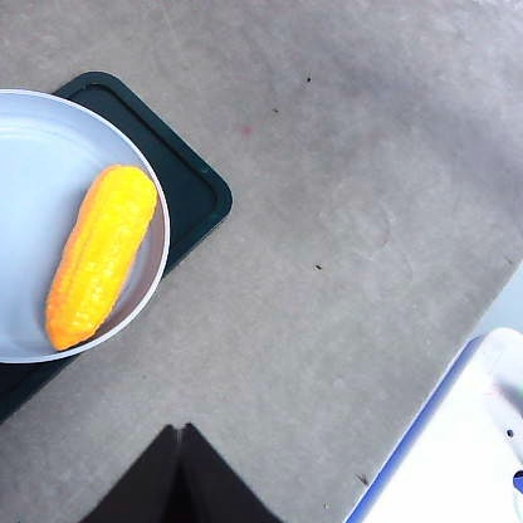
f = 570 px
What width must the gripper clear to close on the yellow-orange corn? Tell me briefly. Answer: Best guess: 4.4 cm.
What is the longest dimension of the yellow-orange corn? Tell me briefly. Answer: Maybe 13.3 cm.
What distance separates the yellow-orange corn from the camera? Answer in a sentence. Answer: I'd estimate 36.8 cm.
